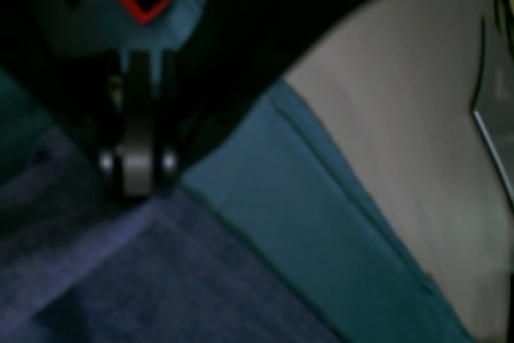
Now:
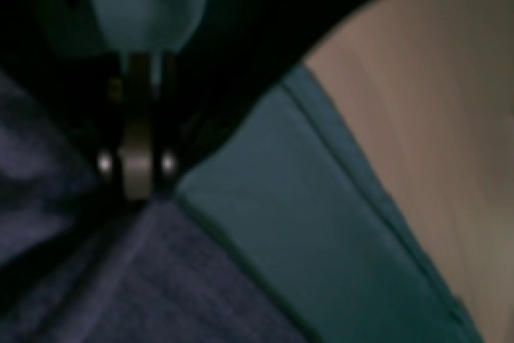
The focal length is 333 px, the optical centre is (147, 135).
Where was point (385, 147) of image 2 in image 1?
[362, 154]
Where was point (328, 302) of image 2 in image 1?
[329, 286]
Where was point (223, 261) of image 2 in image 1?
[253, 261]
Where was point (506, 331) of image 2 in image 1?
[475, 302]
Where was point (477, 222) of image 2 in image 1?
[440, 209]
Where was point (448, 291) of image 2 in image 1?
[419, 269]
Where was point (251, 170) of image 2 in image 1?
[266, 186]
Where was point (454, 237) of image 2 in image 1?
[421, 223]
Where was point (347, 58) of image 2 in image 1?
[328, 84]
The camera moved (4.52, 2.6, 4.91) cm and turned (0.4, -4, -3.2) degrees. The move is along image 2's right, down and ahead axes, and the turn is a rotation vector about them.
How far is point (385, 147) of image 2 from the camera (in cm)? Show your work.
In image 1: (362, 154)
Lens distortion: too large to triangulate
Depth by eye ≈ 31.0 cm
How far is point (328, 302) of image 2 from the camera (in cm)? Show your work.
In image 1: (329, 286)
Lens distortion: too large to triangulate
Depth by eye ≈ 23.9 cm
